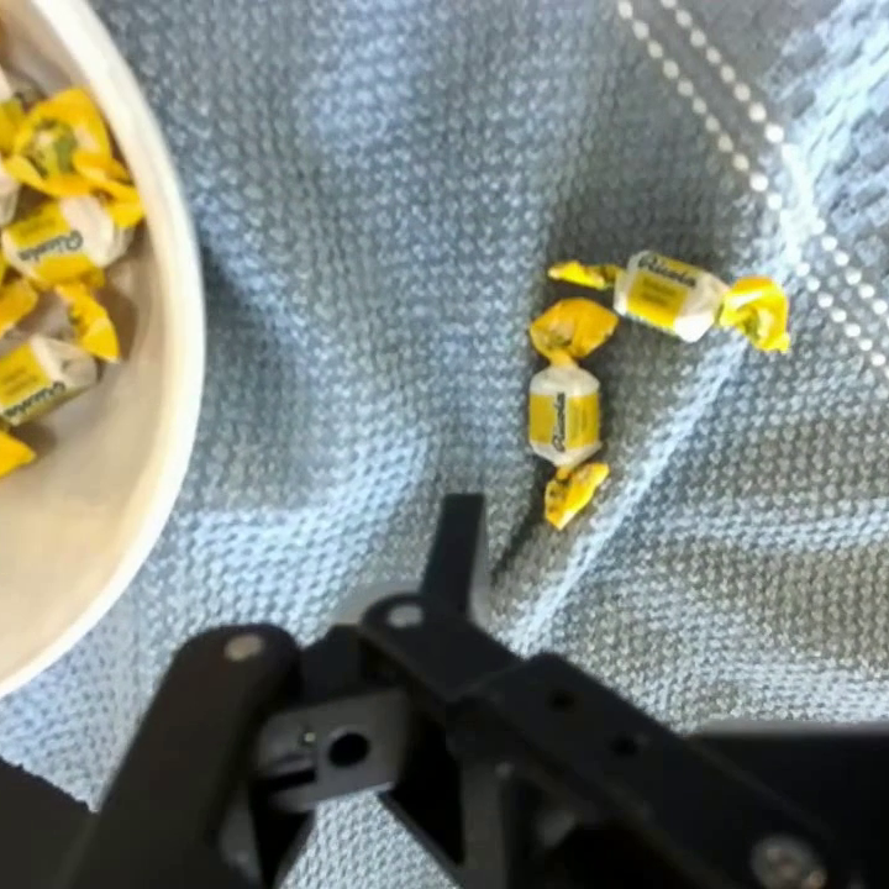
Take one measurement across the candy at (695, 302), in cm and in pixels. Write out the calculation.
Real size ≈ 5.5 cm
Opposite edges: (550, 268), (787, 324)
Size in pixels = √((787 − 550)² + (324 − 268)²) = 244 px
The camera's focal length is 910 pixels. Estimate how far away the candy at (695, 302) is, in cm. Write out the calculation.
Depth = focal length × real size / size in pixels = 910 × 5.5 / 244 = 20.5 cm
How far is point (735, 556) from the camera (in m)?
0.248
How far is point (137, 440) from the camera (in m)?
0.178
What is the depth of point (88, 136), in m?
0.174
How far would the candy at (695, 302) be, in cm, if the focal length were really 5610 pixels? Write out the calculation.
Depth = focal length × real size / size in pixels = 5610 × 5.5 / 244 = 126.5 cm
